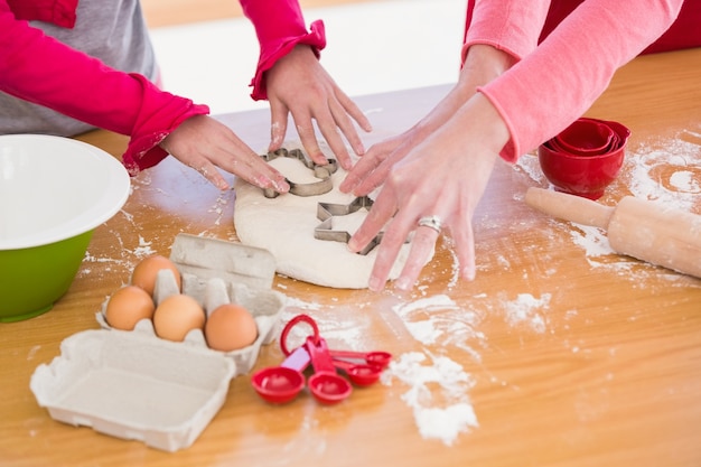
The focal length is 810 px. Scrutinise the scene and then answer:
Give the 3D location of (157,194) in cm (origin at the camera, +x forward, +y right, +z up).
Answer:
(143, -34, 7)

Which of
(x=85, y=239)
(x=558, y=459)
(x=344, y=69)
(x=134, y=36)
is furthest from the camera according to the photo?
(x=344, y=69)

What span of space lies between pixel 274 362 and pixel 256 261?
151mm

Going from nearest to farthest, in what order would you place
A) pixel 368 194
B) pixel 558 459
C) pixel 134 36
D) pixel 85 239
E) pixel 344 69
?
pixel 558 459
pixel 85 239
pixel 368 194
pixel 134 36
pixel 344 69

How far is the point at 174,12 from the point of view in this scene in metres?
4.34

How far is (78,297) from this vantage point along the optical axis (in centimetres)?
117

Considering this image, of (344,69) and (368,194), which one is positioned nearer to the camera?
(368,194)

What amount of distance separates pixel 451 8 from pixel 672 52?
2836mm

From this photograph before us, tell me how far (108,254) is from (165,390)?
0.38m

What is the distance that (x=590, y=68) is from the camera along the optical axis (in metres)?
1.14

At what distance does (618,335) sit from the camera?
3.47 ft

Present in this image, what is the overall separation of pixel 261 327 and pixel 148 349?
0.45ft

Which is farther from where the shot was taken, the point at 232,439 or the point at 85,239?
the point at 85,239

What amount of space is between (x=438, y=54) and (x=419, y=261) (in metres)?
3.13

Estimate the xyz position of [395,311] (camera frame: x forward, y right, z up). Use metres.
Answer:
(1.11, 0.06, -0.11)

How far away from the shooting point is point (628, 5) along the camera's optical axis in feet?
3.87

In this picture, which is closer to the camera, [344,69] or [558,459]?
[558,459]

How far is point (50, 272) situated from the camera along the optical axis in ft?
3.51

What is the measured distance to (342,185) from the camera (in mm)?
1343

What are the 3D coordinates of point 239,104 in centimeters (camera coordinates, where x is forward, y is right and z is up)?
(354, -49, 56)

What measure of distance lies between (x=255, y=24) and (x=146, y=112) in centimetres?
37

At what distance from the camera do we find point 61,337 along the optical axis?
3.57 feet

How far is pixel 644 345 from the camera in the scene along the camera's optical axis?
104 cm
